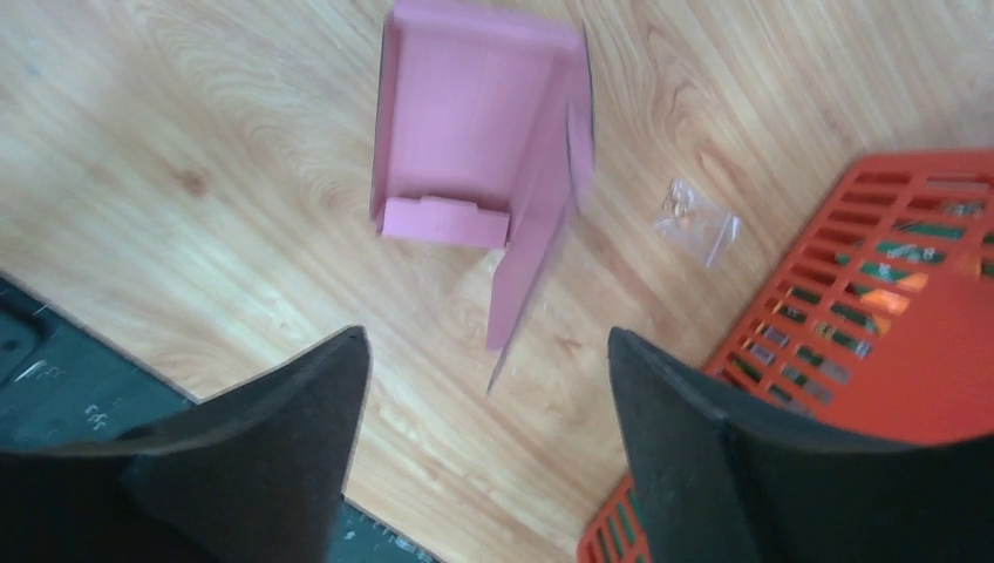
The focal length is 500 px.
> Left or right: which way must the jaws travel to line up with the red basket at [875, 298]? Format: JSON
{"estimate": "right"}
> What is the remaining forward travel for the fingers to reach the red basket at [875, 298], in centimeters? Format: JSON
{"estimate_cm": 10}
